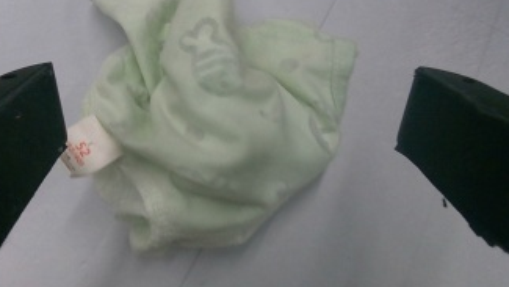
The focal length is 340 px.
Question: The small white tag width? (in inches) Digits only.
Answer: 0.7

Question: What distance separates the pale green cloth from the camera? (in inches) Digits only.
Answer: 5.1

